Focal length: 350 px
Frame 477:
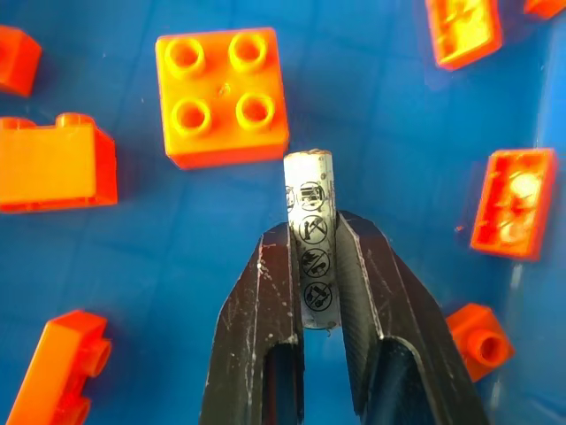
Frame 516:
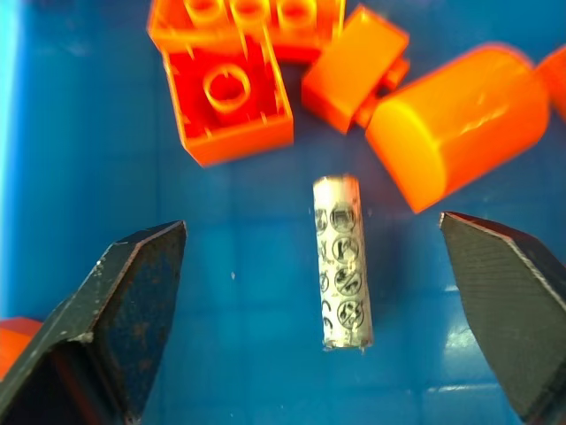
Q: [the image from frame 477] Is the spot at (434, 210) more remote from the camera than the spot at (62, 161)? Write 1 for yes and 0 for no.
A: 1
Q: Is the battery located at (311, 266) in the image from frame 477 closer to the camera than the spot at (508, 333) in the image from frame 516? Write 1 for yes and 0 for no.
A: 0
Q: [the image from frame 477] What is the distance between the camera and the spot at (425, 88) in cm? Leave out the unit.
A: 11.4
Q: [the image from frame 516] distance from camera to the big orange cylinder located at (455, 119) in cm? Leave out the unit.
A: 8.4
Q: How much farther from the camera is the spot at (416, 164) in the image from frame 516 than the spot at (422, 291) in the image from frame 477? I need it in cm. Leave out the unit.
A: 3.0
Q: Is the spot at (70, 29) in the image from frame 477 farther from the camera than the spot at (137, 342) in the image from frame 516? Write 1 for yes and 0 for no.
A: 1
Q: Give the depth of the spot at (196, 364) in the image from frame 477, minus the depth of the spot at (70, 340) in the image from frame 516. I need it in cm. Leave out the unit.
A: 4.7
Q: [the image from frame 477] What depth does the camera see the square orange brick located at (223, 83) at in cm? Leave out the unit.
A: 9.0
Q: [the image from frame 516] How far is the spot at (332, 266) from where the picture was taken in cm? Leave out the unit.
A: 10.1
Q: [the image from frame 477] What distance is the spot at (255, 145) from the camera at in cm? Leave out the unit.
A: 8.9
